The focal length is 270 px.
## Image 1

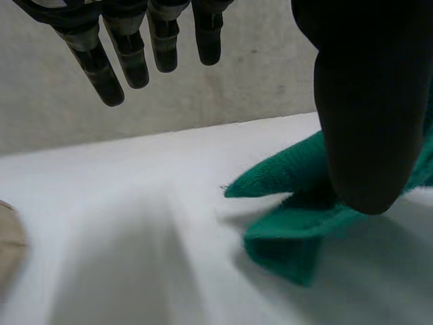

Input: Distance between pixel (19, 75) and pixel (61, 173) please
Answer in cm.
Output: About 24.2 centimeters apart.
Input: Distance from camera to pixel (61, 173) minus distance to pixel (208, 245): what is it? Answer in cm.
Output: Estimated 18.2 centimeters.
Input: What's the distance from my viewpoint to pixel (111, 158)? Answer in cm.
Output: Around 46.3 centimeters.
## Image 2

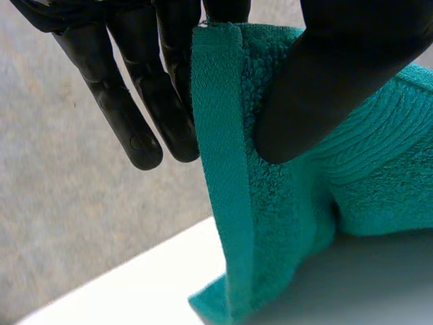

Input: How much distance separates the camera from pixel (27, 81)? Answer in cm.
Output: Maybe 55.0 centimeters.
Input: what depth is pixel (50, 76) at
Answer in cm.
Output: About 56.4 centimeters from the camera.
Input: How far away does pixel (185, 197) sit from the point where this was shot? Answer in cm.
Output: Close to 67.3 centimeters.
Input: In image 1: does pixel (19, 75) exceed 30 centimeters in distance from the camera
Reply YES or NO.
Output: YES
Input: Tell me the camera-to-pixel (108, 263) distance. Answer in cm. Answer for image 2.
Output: Approximately 61.6 centimeters.
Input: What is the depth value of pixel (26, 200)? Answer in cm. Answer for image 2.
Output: 55.9 centimeters from the camera.
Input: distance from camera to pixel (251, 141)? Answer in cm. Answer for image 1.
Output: Roughly 50.9 centimeters from the viewpoint.
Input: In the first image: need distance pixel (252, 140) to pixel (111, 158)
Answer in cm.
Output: The distance is about 26.0 centimeters.
